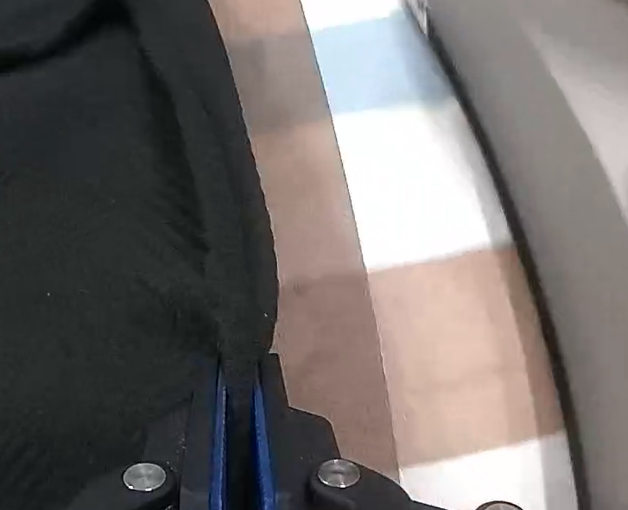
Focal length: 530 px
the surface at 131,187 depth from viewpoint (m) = 0.198
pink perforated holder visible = Nope
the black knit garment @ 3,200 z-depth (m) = 0.205
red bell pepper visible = Nope
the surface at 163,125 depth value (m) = 0.218
